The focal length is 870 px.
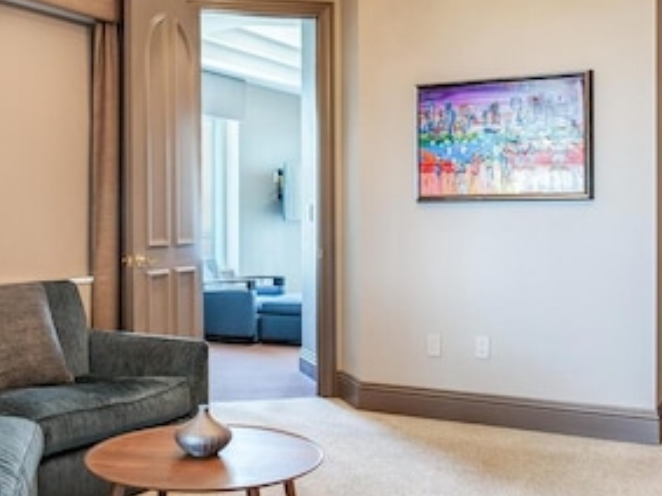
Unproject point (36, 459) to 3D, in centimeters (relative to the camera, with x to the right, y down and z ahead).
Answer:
(-92, 66, 266)

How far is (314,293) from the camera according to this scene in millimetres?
5608

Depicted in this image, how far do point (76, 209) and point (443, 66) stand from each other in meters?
2.06

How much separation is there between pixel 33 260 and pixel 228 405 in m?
1.56

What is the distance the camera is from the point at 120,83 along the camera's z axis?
436 cm

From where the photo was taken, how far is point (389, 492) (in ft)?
11.2

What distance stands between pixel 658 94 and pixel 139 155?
2.52 m

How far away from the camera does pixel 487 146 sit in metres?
4.54

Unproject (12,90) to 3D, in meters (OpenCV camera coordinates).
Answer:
(-1.50, -0.74, 3.99)

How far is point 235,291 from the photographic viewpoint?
8.12 m

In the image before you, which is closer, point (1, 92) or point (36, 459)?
point (36, 459)

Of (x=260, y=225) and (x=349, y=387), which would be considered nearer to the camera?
(x=349, y=387)

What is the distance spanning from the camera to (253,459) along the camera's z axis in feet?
8.65

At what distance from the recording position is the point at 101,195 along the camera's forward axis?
4357mm

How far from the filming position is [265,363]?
6.86 metres

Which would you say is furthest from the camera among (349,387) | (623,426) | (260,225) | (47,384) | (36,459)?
(260,225)

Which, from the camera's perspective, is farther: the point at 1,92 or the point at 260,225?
the point at 260,225

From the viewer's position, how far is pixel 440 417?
4.70 metres

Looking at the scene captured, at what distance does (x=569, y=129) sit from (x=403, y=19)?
1.11 metres

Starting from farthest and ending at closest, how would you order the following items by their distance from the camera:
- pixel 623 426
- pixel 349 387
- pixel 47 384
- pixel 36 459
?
pixel 349 387, pixel 623 426, pixel 47 384, pixel 36 459

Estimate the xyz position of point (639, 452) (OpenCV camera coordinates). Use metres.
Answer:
(1.40, 0.94, 4.05)

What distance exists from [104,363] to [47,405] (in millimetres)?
683

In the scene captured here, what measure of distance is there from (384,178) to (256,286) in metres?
4.26
